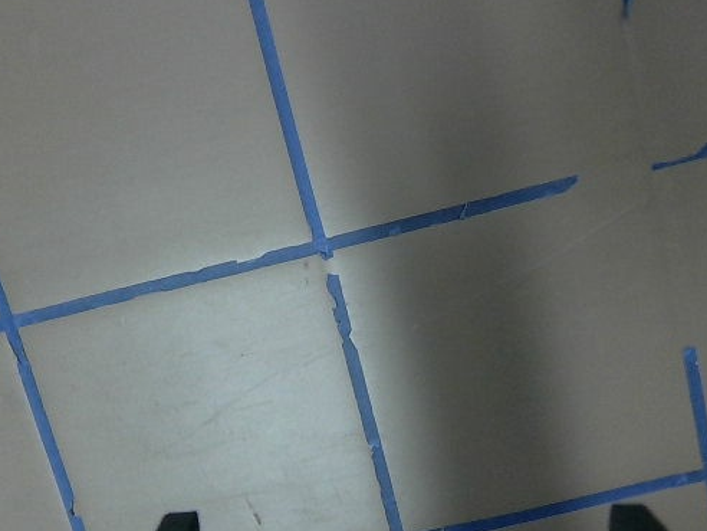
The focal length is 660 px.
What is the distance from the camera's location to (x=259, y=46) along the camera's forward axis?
45.9 centimetres

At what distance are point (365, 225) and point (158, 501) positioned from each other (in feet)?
0.876

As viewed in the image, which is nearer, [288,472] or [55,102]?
[55,102]

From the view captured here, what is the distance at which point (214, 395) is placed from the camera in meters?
0.497

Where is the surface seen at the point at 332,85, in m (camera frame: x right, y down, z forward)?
(-0.014, -0.124, 0.463)

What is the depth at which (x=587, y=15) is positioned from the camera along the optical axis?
453mm

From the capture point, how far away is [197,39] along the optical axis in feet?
1.507

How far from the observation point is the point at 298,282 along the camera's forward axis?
48.4 cm

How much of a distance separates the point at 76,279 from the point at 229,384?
0.135 m

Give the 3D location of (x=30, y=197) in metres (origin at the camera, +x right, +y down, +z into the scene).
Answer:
(-0.232, -0.048, 0.477)

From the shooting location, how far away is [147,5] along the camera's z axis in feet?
1.497

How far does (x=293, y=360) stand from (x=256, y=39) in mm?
229

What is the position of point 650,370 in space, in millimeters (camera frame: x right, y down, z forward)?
(219, 77, 489)

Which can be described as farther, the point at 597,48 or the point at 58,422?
the point at 58,422

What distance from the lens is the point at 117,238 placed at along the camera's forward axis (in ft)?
1.577

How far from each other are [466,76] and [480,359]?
0.661 feet

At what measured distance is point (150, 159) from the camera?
47.2 cm

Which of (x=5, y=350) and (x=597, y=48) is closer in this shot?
(x=597, y=48)

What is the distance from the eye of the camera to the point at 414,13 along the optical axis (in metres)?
0.455

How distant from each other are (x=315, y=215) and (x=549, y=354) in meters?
0.200

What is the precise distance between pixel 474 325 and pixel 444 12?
0.220 m
